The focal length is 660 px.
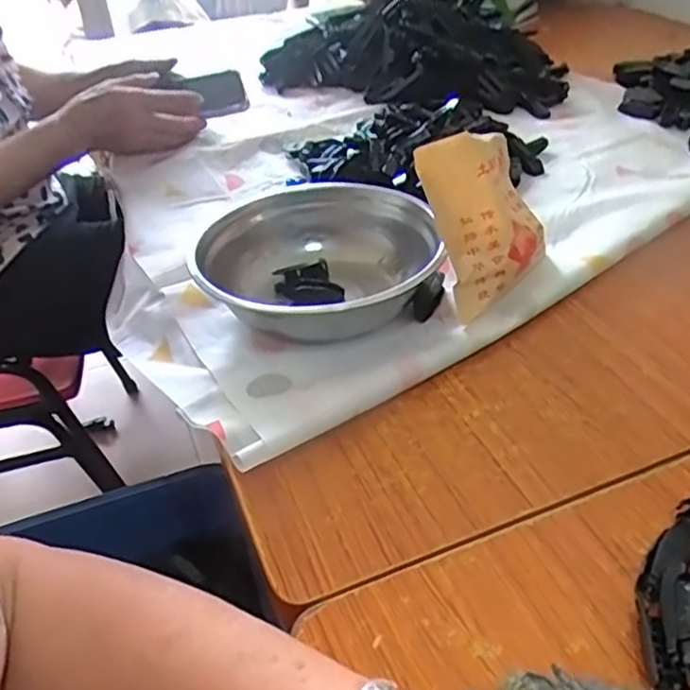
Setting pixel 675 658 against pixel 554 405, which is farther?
pixel 554 405

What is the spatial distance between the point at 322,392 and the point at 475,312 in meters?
0.154

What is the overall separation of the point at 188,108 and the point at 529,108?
42.7 cm

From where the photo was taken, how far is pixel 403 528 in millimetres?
390

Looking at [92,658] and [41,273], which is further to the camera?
[41,273]

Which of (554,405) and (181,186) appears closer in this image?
(554,405)

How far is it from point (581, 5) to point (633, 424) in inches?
41.44

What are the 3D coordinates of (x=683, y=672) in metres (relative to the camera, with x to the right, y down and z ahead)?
(0.158, 0.153, 0.309)

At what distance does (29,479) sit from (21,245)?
36.0cm

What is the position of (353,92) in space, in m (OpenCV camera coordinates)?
(0.013, -0.364, 0.956)

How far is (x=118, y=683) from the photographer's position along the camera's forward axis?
268 mm

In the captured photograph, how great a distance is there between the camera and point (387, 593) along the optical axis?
35.9 centimetres

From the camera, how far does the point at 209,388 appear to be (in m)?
0.473

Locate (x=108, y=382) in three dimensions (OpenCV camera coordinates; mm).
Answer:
(-473, 75, 1326)

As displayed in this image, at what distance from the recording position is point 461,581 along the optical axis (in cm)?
36.2

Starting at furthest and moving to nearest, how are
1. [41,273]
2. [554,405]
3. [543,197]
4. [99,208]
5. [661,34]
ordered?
1. [661,34]
2. [99,208]
3. [41,273]
4. [543,197]
5. [554,405]

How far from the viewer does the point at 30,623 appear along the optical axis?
0.281 metres

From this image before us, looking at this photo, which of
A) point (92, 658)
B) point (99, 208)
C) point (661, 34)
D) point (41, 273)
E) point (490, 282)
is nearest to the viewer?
point (92, 658)

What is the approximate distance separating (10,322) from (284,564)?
590mm

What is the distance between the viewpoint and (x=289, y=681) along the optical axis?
0.261 metres

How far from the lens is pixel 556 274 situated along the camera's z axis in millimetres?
565

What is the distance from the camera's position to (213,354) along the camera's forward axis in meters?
0.518
